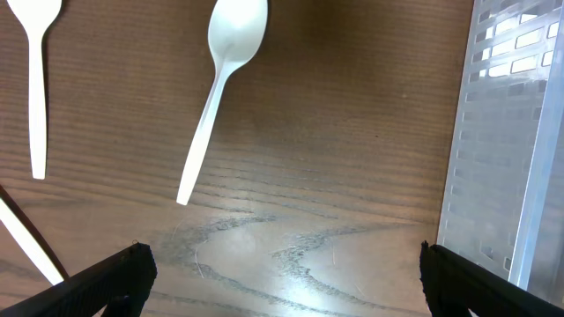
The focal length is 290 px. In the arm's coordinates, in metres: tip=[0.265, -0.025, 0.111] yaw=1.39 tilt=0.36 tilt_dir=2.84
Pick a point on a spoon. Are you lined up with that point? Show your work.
Spoon: pixel (238, 22)
Where the gripper would land: (275, 186)
Offset right in the picture ~ -0.026 m
Offset up in the picture ~ 0.117 m
Picture right, in the arm's axes = (cos(yaw), sin(yaw)) = (cos(1.39), sin(1.39)) = (0.180, 0.984)
Picture up, in the arm's axes = (-sin(yaw), cos(yaw)) = (-0.984, 0.180)
Move = offset right * picture right + offset up * picture up = -0.026 * (0.180, 0.984) + 0.117 * (-0.984, 0.180) = (-0.120, -0.005) m
Goal = tip + move = (0.265, -0.025) + (-0.120, -0.005) = (0.145, -0.030) m
Distance to move = sqrt((-0.120)**2 + (-0.005)**2) = 0.120 m
Lined up (within 0.02 m)? 0.120 >= 0.02, so no
